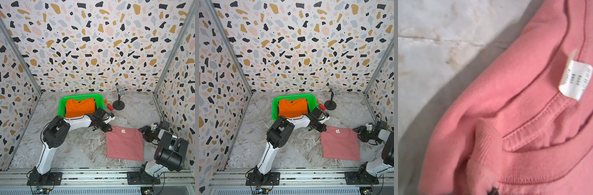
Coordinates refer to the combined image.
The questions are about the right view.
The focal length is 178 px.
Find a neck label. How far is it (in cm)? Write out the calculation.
Location: (574, 76)
Edge pixels: (564, 70), (590, 79)
Apparent span = sqrt((590 - 564)**2 + (79 - 70)**2) = 28 px
Physical span ~ 1.7 cm
Depth = focal length * physical span / apparent span = 178 * 1.7 / 28 = 10.8 cm
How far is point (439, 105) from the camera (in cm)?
10.3
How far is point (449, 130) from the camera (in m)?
0.092
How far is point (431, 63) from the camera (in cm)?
10.4
